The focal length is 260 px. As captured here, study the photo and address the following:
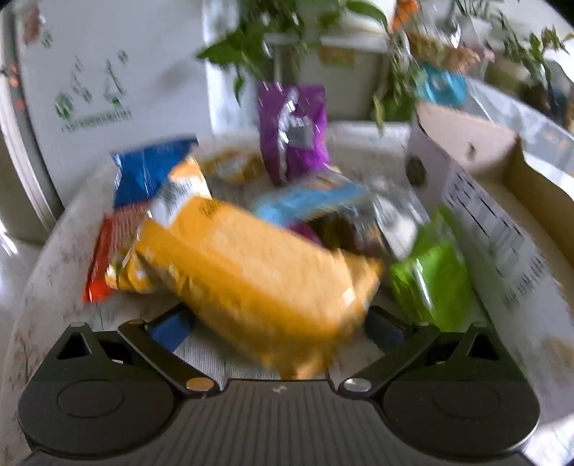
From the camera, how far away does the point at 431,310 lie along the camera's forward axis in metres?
0.124

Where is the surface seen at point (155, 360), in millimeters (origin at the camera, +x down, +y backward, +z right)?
(32, -63, -34)

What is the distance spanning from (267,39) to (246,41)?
4.5cm

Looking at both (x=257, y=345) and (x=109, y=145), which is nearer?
(x=257, y=345)

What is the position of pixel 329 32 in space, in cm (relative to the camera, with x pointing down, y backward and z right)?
(-33.2, -31.4, 8.0)

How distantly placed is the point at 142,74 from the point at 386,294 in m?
0.443

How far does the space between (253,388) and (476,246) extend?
0.585 ft

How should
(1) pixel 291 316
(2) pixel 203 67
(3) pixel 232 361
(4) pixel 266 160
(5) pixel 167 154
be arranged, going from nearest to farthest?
1. (1) pixel 291 316
2. (3) pixel 232 361
3. (5) pixel 167 154
4. (4) pixel 266 160
5. (2) pixel 203 67

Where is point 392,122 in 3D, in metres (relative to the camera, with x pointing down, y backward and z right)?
(-0.206, -0.385, 0.191)

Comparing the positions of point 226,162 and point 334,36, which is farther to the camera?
point 334,36

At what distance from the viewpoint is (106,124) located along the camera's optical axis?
1.263 ft

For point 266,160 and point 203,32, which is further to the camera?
point 203,32

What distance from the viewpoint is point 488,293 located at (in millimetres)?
140

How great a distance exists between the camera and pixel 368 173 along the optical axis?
0.290m

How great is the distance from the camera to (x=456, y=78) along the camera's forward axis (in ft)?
1.115

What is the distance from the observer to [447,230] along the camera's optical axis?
0.152 metres

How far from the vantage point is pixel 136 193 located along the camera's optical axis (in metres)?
0.201

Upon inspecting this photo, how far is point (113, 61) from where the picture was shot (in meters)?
0.297

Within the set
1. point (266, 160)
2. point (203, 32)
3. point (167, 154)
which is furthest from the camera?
point (203, 32)

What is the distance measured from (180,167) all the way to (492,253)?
20.0 centimetres

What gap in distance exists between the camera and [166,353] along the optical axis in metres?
0.069

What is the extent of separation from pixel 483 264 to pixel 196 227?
0.182 metres

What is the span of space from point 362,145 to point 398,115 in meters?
0.094
